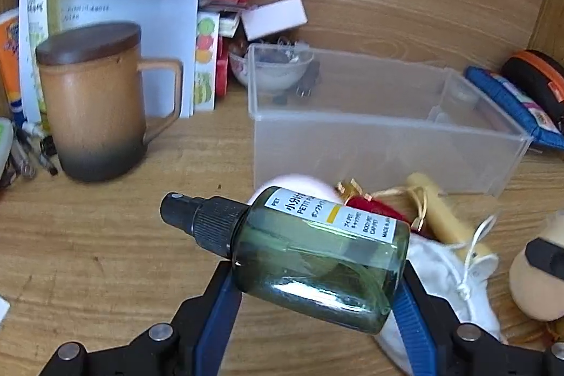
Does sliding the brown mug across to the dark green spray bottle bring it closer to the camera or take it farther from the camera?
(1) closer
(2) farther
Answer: 1
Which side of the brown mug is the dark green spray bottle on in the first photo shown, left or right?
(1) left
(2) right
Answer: 2
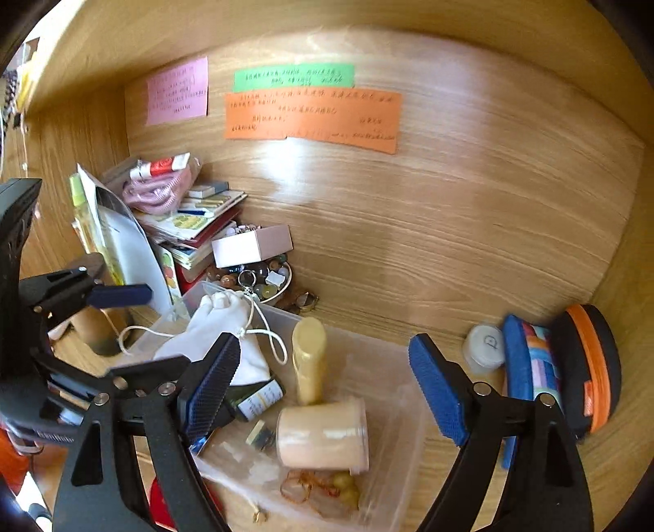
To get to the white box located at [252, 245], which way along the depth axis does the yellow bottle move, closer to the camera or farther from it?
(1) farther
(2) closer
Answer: 1
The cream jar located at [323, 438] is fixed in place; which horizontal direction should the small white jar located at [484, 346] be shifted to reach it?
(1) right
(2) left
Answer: 2
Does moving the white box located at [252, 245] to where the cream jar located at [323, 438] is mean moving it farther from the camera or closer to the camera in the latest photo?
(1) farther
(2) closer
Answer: 2
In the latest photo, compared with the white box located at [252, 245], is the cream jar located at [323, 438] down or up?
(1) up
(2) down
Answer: 2
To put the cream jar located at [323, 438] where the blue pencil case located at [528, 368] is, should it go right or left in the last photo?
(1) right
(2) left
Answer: 1
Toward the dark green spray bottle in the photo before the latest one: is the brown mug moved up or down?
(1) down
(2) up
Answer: 1
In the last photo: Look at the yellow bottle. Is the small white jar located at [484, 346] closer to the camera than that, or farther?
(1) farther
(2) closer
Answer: 1
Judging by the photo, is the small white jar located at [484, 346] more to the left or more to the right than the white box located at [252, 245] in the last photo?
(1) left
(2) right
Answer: 2
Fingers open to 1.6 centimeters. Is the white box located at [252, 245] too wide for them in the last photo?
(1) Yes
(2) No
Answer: 1
